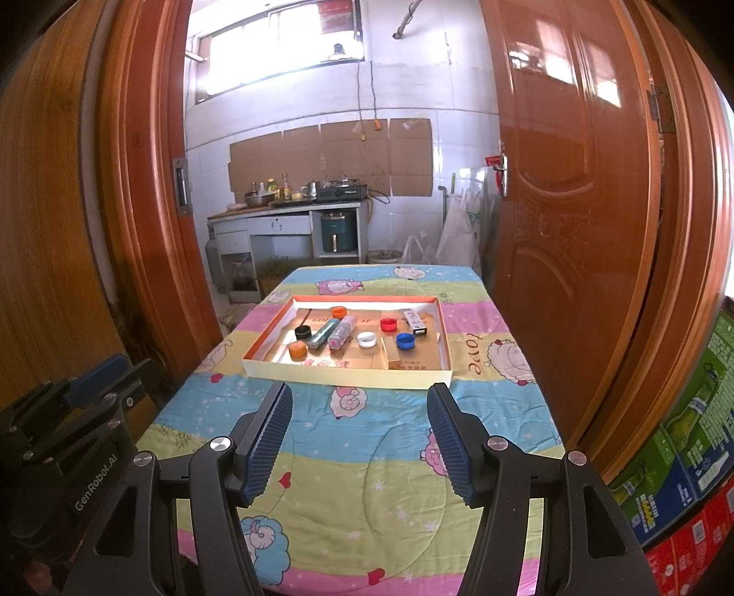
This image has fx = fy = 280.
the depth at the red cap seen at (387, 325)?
The depth is 0.489 m.
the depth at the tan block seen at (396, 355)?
The depth is 0.414 m.
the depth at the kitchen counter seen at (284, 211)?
The depth is 1.792 m.
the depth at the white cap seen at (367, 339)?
The depth is 0.463 m.
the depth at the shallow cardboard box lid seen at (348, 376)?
The depth is 0.371 m.
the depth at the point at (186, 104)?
The depth is 1.912 m.
